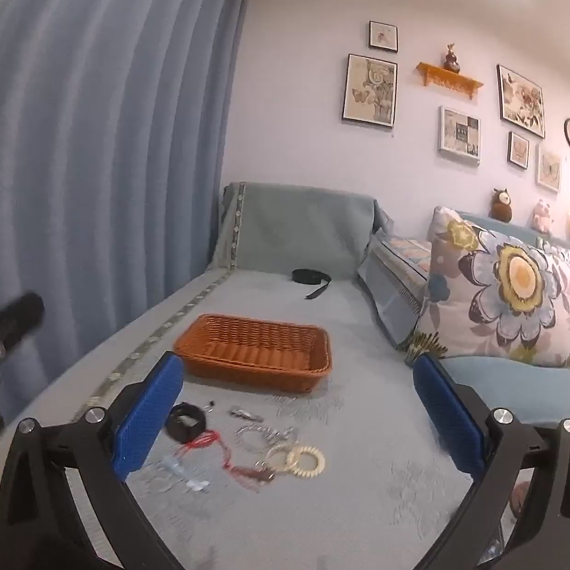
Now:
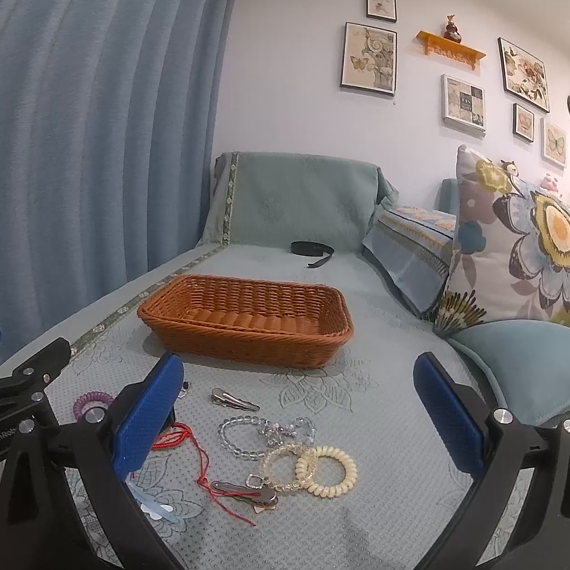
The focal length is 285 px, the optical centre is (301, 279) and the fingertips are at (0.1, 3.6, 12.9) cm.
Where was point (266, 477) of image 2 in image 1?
[267, 463]
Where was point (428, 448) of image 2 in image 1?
[380, 451]
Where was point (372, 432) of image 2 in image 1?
[340, 438]
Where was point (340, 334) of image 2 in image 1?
[321, 371]
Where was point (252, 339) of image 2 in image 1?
[258, 372]
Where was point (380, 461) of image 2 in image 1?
[343, 457]
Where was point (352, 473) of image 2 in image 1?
[322, 463]
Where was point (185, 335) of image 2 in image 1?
[209, 367]
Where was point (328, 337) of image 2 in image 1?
[313, 372]
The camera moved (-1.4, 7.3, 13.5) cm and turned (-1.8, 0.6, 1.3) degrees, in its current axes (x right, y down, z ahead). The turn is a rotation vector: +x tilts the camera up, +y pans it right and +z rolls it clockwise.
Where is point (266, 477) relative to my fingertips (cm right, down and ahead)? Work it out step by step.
Match in image 1: (267, 463)
Lens distortion: too large to triangulate
Depth by eye ≈ 20.1 cm
Right of the camera ≈ -3.0 cm
Down from the camera ≈ 17.1 cm
Offset = (right, down, depth) − fingertips = (-3.0, 17.1, 20.1) − (0.1, 3.6, 12.9) = (-3.1, 13.5, 7.2) cm
If I closed now, would that point be between the fingertips? no
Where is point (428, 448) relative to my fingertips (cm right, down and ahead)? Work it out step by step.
Match in image 1: (380, 451)
Lens distortion: too large to triangulate
Depth by eye ≈ 23.8 cm
Right of the camera ≈ 13.3 cm
Down from the camera ≈ 17.7 cm
Offset = (right, down, depth) − fingertips = (13.3, 17.7, 23.8) − (0.1, 3.6, 12.9) = (13.2, 14.1, 10.9) cm
If I closed now, would that point be between the fingertips? no
